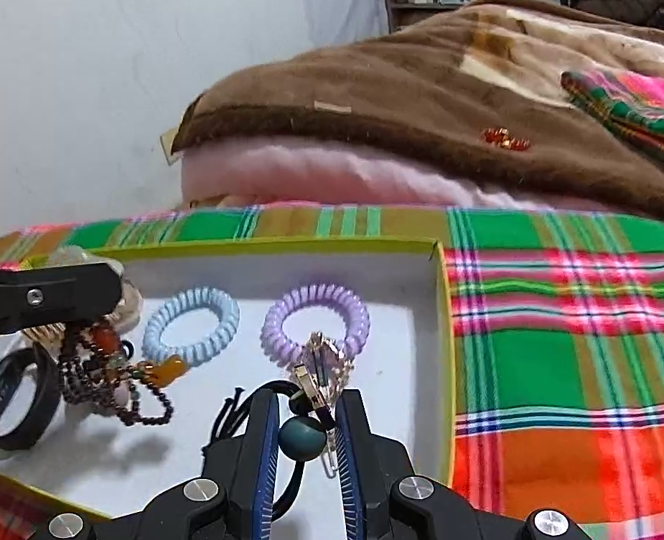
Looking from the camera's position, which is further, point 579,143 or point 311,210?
point 579,143

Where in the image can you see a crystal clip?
(324, 365)

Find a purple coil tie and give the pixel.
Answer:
(315, 323)

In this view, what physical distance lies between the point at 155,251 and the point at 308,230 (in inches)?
3.83

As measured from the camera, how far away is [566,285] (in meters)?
0.220

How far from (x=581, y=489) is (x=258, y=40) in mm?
1520

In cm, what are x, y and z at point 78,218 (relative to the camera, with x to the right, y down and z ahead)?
(-62.7, -13.6, 96.9)

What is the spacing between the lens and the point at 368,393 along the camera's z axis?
0.185 metres

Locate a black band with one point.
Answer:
(16,390)

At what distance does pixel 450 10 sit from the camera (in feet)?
6.225

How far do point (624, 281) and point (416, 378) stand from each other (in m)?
0.140

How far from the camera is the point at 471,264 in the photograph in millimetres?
242

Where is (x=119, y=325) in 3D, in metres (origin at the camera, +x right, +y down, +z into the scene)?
(-0.121, 0.031, 0.231)

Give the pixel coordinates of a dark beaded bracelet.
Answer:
(113,379)

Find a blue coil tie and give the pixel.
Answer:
(192,325)

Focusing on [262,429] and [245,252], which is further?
[245,252]

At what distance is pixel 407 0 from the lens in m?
1.972

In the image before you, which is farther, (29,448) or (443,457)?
(29,448)

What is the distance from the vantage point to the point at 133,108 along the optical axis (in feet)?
3.354

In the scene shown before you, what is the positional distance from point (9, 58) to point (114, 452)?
3.147ft

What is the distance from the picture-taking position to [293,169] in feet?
1.402

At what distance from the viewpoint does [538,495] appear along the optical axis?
13.7 cm

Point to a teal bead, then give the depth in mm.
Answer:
[301, 436], 110 mm
